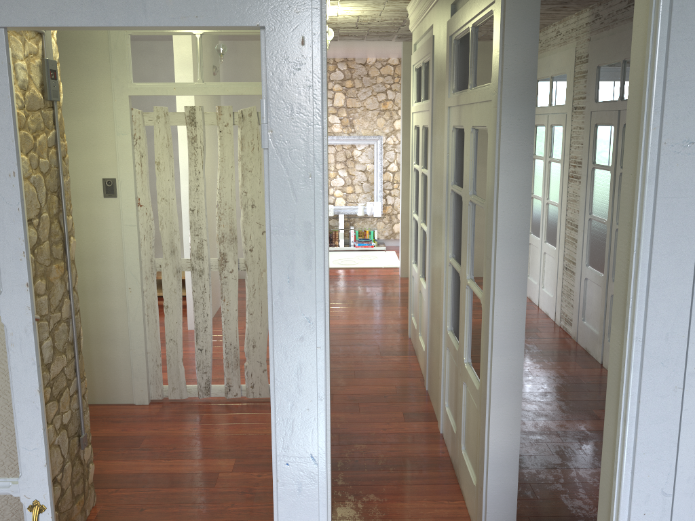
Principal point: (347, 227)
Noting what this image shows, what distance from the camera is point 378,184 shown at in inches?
380

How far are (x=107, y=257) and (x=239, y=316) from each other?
7.64 feet

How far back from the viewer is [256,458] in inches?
143

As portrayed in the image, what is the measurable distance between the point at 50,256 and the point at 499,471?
2.23 metres

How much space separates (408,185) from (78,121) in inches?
177

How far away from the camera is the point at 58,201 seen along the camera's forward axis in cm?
281

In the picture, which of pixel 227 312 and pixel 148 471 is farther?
pixel 227 312

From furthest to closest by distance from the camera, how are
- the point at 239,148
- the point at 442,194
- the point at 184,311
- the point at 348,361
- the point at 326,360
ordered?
the point at 184,311 > the point at 348,361 > the point at 239,148 > the point at 442,194 > the point at 326,360

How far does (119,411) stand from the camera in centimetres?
423

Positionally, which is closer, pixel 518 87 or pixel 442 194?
pixel 518 87

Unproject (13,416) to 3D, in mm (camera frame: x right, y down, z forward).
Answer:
(-754, 428, 1359)

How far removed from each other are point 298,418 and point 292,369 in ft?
0.39

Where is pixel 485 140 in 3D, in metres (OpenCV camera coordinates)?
(1.75, -1.09, 7.60)

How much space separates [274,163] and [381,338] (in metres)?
4.59

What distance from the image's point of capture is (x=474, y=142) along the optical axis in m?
2.99

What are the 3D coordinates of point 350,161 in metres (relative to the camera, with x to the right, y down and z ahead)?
(0.05, -1.06, 9.64)

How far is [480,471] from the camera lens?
278 centimetres

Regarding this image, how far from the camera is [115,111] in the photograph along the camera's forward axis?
399cm

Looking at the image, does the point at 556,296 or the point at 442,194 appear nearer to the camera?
the point at 442,194

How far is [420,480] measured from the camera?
11.1 feet

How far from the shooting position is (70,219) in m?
2.91

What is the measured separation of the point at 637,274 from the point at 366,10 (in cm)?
457

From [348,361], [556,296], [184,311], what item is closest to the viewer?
[348,361]
